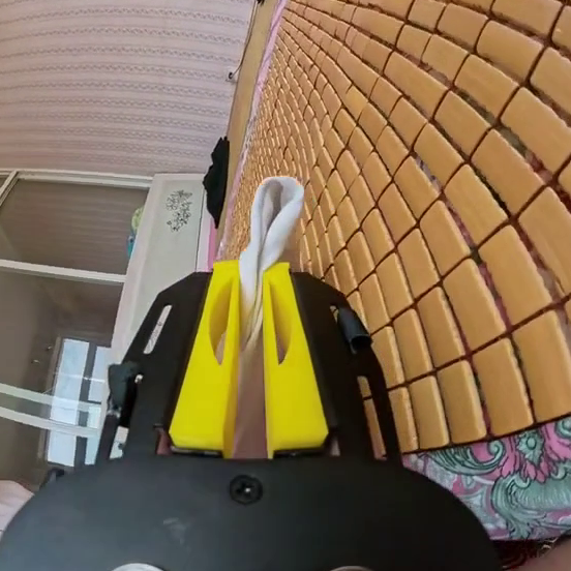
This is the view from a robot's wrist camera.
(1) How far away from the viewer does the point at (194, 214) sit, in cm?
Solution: 189.4 centimetres
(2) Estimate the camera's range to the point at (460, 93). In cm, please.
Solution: 13.5 centimetres
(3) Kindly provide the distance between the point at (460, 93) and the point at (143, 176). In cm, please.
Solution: 237.5 centimetres
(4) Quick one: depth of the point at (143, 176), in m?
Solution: 2.020 metres
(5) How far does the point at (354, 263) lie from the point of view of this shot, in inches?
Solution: 10.3 inches
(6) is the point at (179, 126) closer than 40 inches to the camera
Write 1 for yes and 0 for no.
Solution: 0
